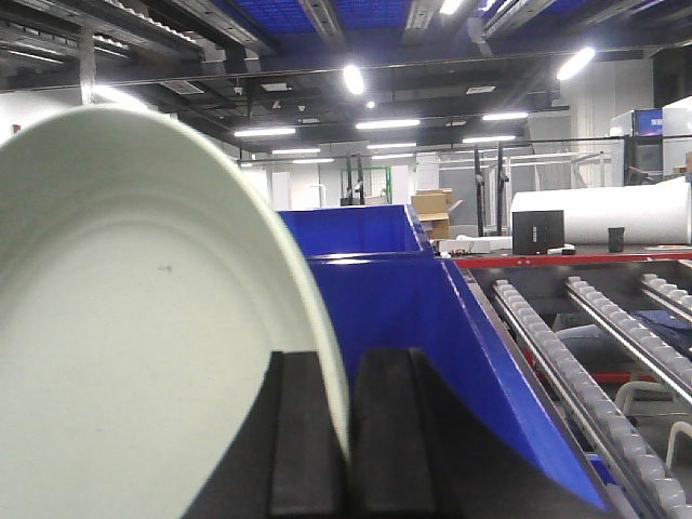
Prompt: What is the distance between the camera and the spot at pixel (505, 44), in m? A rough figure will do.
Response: Approx. 1.01 meters.

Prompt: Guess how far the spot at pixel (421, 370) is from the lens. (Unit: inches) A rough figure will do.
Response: Approx. 4 inches.

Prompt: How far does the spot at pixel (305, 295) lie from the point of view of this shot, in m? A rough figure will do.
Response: Approx. 0.12 meters.

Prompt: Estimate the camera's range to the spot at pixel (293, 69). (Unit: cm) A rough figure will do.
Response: Approx. 106 centimeters.

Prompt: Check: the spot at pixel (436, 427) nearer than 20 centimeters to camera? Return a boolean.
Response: True

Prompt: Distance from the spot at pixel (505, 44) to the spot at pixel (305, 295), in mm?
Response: Approx. 1018 millimeters.

